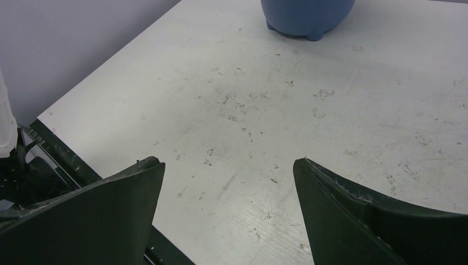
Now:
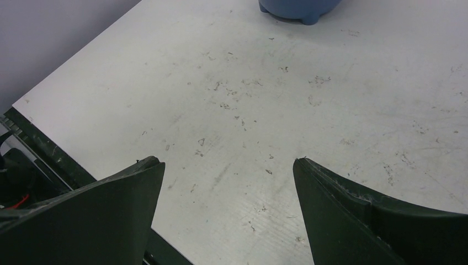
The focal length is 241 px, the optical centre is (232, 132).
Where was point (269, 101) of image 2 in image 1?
[274, 114]
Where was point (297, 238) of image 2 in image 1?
[301, 245]
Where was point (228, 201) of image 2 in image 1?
[235, 208]
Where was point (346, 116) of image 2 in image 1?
[349, 128]
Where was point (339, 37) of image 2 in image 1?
[343, 52]
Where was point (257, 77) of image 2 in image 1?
[264, 90]
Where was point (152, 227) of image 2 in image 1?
[163, 232]
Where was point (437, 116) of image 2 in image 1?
[440, 128]
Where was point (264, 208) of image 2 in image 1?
[268, 216]
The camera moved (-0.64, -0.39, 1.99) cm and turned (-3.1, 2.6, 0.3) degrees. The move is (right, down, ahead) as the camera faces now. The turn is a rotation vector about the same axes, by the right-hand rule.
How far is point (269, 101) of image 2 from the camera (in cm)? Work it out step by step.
In image 1: (274, 114)
Lens distortion: small
With the camera's turn undone = (274, 114) rotated by (3.1, -2.6, -0.3) degrees = (263, 101)
Shift in x = 263 - 269 = -6 px, too small to triangulate
Depth: about 41.6 cm
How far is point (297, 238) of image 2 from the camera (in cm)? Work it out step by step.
In image 1: (301, 245)
Lens distortion: small
With the camera's turn undone = (301, 245) rotated by (3.1, -2.6, -0.3) degrees = (288, 228)
Shift in y = 228 - 238 = -10 px
Pixels from centre = 228 - 132 = 96 px
Depth = (focal length * move down - pixels from centre * move ahead) / shift = (241 * (-0.39) - 96 * 1.99) / (-10) = (-93.99 - 191.04) / (-10) = -285.03 / (-10) = 28.5 cm
